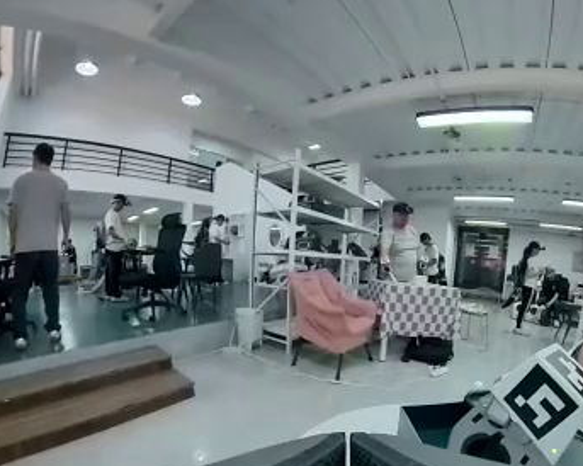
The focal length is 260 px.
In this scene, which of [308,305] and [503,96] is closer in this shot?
[308,305]

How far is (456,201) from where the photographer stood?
657.6cm

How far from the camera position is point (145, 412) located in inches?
64.20

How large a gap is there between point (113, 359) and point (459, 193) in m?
7.87

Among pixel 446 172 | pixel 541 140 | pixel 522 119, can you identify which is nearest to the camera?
pixel 522 119

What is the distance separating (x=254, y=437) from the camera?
1445 millimetres

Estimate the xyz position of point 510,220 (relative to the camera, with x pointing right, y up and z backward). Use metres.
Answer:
(6.099, 0.756, -5.791)

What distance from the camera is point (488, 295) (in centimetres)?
580.4

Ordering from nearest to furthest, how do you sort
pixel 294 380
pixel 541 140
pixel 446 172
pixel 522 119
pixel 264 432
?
pixel 264 432
pixel 294 380
pixel 522 119
pixel 541 140
pixel 446 172

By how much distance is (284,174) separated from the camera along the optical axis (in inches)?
152.65

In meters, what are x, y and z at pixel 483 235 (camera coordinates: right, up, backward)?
(5.328, 0.218, -6.054)

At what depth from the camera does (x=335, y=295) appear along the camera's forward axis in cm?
315.9

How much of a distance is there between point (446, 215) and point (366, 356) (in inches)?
201.46

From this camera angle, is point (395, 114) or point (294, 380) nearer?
point (294, 380)

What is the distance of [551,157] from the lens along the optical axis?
378.4 centimetres

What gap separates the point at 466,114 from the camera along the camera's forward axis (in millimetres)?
3070

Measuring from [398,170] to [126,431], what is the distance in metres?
6.93

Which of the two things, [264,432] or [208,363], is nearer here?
[264,432]

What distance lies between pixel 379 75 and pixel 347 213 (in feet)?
10.01

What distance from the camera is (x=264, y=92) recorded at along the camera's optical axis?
12.899 feet

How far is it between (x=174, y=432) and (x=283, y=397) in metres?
0.99

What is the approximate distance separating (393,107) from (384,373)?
4155mm

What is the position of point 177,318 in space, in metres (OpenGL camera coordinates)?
(-1.608, -1.098, -3.361)
